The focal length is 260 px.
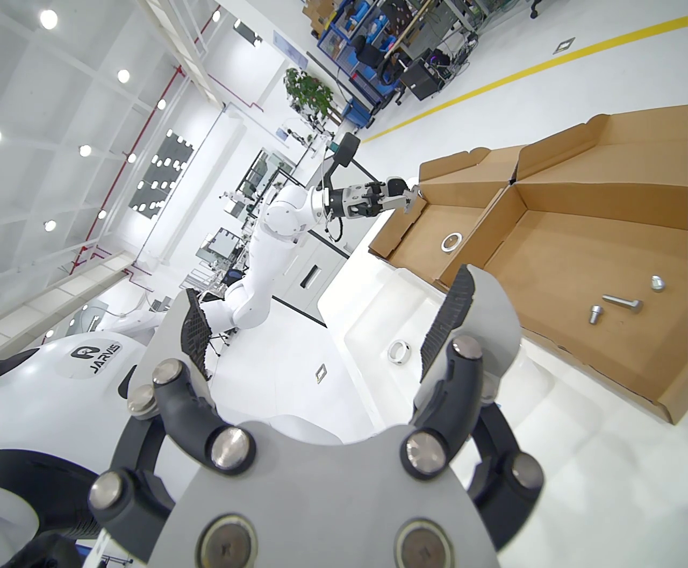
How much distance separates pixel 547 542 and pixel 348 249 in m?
1.144

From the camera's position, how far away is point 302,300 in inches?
51.17

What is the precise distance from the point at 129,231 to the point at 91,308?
1.782 meters

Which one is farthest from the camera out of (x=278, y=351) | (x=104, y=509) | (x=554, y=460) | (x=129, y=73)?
(x=129, y=73)

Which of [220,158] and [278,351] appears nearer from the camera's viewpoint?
[278,351]

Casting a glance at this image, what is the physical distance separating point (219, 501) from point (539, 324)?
430 millimetres

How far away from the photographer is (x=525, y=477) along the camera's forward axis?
0.061 metres

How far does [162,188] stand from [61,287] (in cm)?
267.4

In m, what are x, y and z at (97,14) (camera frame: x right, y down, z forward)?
(-2.780, -3.171, 2.681)

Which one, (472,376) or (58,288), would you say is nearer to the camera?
(472,376)

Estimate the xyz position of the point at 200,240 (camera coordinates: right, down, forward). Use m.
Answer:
(-2.924, -0.830, 5.766)

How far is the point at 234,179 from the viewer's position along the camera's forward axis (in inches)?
217.34

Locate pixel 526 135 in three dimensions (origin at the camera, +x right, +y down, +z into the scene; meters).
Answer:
(1.305, -0.947, 1.603)

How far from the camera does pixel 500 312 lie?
83 mm

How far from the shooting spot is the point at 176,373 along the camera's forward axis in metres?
0.076

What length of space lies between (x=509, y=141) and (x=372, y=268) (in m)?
1.722

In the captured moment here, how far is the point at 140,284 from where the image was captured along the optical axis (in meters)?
5.814

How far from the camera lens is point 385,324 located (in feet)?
1.852

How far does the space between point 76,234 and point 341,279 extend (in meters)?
6.271

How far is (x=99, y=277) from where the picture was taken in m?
5.194

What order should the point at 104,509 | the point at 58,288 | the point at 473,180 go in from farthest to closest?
the point at 58,288 → the point at 473,180 → the point at 104,509

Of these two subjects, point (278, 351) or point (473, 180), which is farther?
point (278, 351)

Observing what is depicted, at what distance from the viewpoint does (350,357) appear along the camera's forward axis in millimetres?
509
